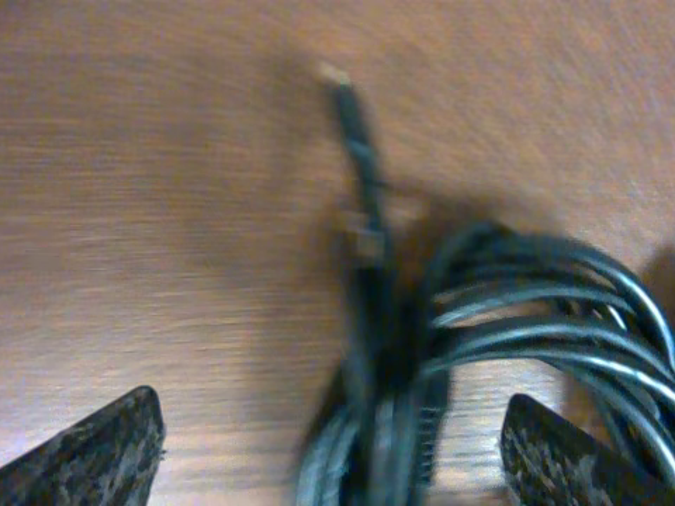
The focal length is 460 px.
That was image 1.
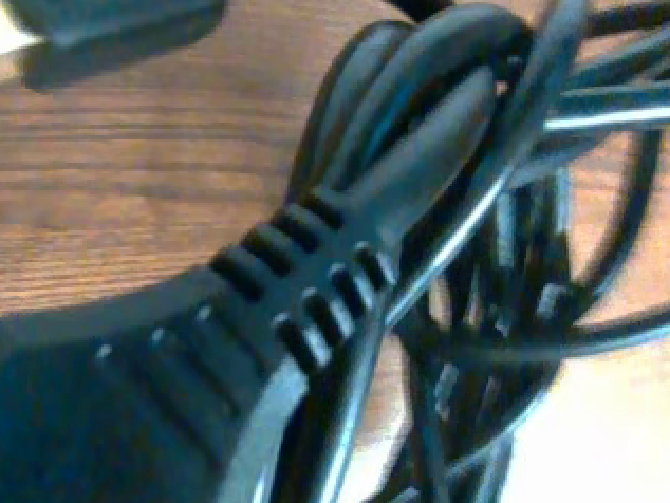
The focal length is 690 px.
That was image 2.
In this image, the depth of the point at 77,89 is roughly 21.5cm.
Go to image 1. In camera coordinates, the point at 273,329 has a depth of 14.2cm.
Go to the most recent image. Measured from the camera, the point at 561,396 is 34.0cm away.
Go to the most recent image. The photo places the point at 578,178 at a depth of 35.1cm.
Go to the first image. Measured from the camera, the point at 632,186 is 13.8cm away.
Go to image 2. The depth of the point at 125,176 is 22.2cm.
